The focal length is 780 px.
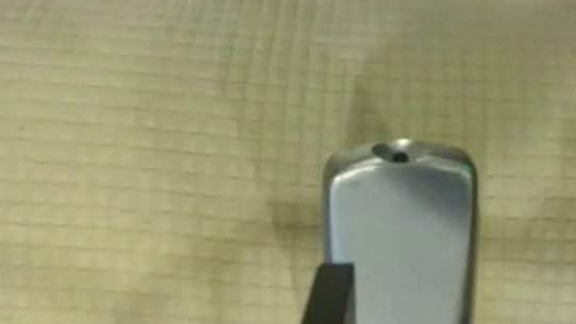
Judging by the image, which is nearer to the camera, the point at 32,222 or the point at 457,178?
the point at 457,178

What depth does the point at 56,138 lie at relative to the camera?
0.901 ft

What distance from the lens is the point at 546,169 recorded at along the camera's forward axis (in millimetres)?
265

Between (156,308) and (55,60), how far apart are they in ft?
0.30

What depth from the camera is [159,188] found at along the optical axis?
268 millimetres

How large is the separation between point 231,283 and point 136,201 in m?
0.04

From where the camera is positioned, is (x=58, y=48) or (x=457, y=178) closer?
(x=457, y=178)

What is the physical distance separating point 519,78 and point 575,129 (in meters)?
0.03

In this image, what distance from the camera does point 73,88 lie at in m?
0.28

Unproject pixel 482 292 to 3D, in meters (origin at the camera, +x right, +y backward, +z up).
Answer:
(0.068, -0.263, -0.046)

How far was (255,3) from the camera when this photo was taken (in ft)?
1.00

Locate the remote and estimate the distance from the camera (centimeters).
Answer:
(414, 282), 23.2 centimeters

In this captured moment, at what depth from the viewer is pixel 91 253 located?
26.8 centimetres

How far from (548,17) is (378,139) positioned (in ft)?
0.30

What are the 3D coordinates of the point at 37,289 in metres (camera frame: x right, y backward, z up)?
(-0.081, -0.270, -0.042)

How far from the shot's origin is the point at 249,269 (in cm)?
26.5

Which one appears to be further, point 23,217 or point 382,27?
point 382,27

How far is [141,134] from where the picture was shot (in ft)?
0.90
